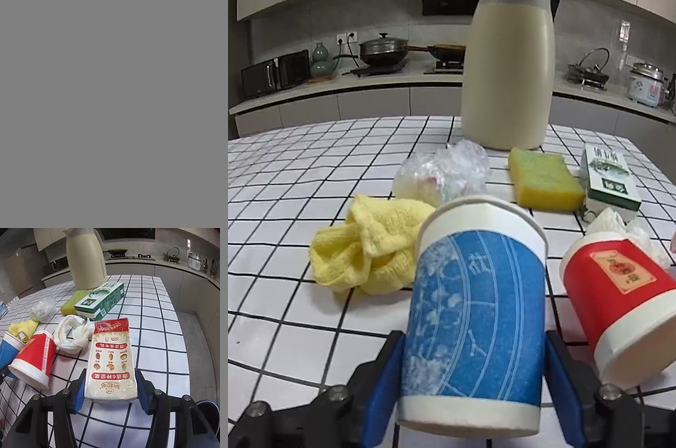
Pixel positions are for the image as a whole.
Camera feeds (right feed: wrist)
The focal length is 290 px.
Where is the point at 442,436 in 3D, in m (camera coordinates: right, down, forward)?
(-0.007, 0.101, 0.111)

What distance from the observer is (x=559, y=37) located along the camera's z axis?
165.3cm

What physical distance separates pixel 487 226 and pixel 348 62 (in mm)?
2297

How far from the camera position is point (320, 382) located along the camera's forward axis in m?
0.13

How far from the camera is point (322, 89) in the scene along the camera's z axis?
4.877 feet

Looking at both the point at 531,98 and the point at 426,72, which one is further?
the point at 426,72

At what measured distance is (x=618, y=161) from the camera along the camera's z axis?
293 mm

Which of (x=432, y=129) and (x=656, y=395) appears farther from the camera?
(x=432, y=129)

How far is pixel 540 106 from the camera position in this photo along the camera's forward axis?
35.7 cm

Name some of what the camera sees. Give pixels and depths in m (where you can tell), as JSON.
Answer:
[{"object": "blue paper cup", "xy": [476, 323], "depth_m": 0.074}, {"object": "clear plastic wrapper", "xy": [443, 171]}, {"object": "yellow sponge", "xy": [542, 178], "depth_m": 0.275}, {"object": "yellow cloth", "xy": [366, 247], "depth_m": 0.161}]

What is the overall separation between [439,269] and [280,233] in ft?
0.72

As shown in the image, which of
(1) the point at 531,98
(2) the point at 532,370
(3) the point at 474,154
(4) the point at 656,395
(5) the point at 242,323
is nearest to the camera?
(2) the point at 532,370

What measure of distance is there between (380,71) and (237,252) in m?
1.70

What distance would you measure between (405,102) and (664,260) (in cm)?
156.3

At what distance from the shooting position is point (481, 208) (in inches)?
3.93

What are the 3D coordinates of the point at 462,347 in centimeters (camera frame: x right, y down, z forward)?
(0.2, 3.2, 7.0)

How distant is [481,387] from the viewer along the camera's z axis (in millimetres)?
65

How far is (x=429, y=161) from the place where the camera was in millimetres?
233
